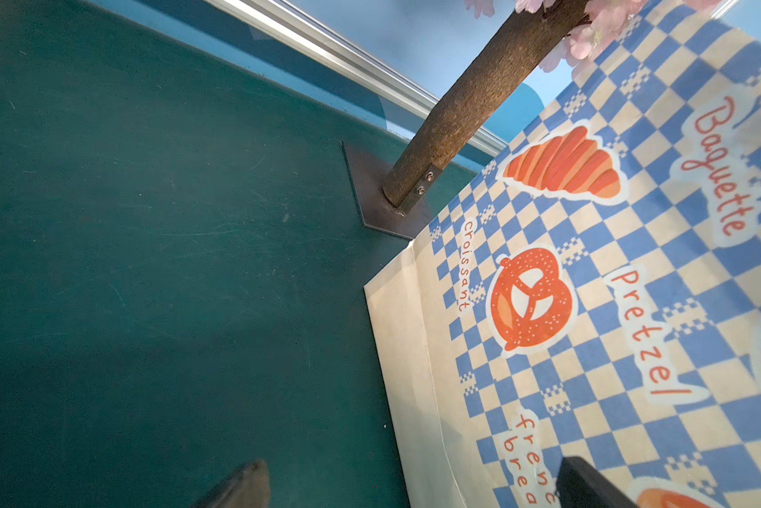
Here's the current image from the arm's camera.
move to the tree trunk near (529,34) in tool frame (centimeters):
right 10.6, up 15.6, forward 28.0
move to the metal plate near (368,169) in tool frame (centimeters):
left 6.1, up 3.7, forward 36.6
